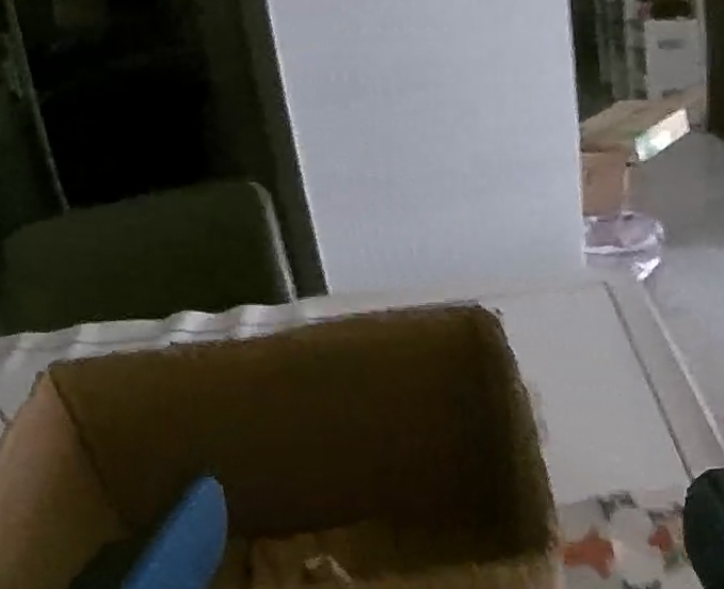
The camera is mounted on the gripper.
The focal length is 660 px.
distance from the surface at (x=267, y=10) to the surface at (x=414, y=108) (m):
0.37
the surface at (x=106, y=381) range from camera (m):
0.32
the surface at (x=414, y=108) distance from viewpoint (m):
1.32
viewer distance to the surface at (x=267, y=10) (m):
1.24
